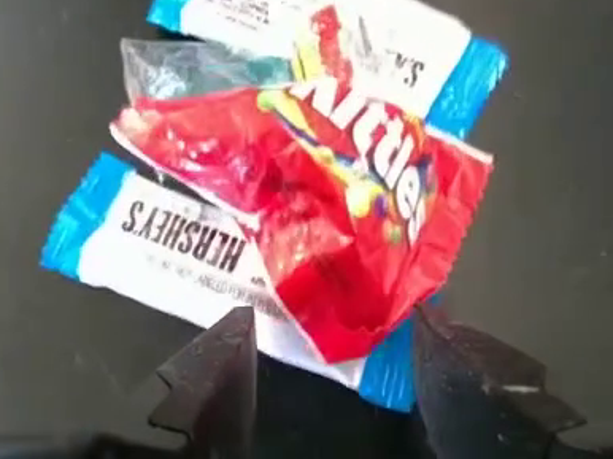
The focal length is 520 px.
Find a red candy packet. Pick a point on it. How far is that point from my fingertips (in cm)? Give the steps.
Where the fingertips would meet: pixel (329, 334), depth ≈ 10.9 cm
Red candy packet: pixel (351, 188), depth ≈ 9.9 cm
Ahead = object depth - fingertip depth = 9.9 - 10.9 = -1.0 cm
Right of the fingertips ≈ 0.3 cm
Down from the fingertips ≈ -3.0 cm
Total distance = √(ahead² + right² + down²) = √((-1.0)² + 0.3² + (-3.0)²) = 3.2 cm
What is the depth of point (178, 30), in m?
0.14
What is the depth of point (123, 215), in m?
0.13
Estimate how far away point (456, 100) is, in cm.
13.0
